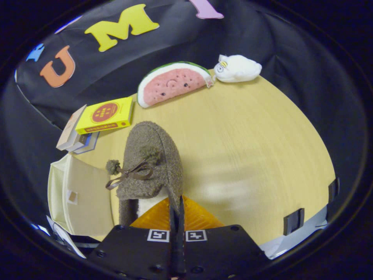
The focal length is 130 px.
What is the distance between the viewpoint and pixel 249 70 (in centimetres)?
34.5

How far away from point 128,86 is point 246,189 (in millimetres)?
816

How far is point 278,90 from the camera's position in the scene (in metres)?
0.354

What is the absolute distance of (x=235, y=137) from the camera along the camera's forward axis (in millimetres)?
309

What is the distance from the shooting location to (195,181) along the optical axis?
273 mm

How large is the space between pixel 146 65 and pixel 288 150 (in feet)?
2.553

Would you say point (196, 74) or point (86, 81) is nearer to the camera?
point (196, 74)

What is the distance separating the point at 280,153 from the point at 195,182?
0.228 m

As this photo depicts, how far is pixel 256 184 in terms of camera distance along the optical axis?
23.0 centimetres

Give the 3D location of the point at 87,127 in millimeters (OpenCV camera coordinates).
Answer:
(-401, -60, 393)

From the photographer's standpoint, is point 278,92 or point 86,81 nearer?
point 278,92

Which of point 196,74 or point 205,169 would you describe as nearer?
point 205,169

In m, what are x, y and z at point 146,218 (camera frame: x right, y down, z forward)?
(-0.034, 0.078, 0.083)

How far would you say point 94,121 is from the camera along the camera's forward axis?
0.408 meters

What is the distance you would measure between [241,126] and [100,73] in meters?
0.808

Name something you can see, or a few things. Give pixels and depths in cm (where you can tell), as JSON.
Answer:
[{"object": "white plush", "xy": [238, 68], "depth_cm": 35.1}, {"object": "watermelon plush", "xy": [171, 84], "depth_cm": 40.1}, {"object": "light wooden table", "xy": [248, 156], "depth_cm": 27.3}, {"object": "brown fuzzy shoe", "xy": [152, 163]}, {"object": "cream storage box", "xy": [82, 198]}]

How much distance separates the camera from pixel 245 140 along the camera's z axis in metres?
0.297

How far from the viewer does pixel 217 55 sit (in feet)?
1.853
